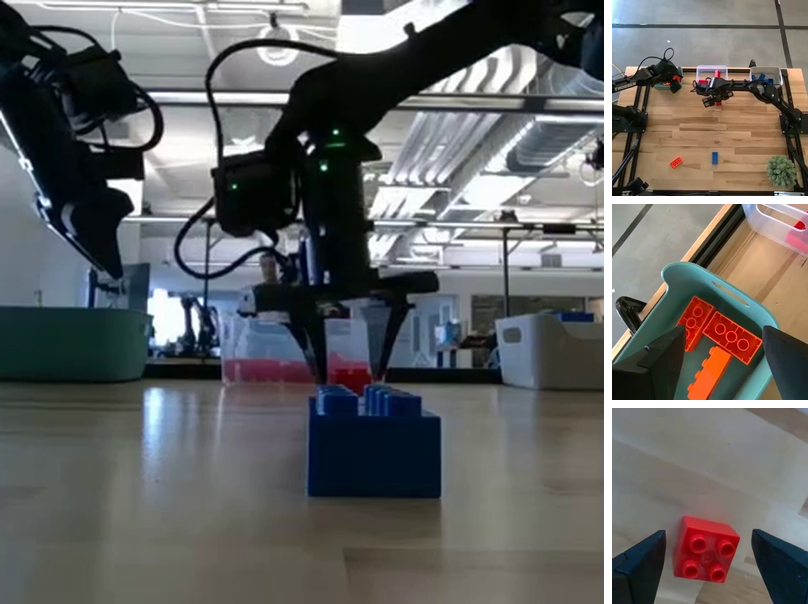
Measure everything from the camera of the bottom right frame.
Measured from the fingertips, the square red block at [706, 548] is 1.6 centimetres away.
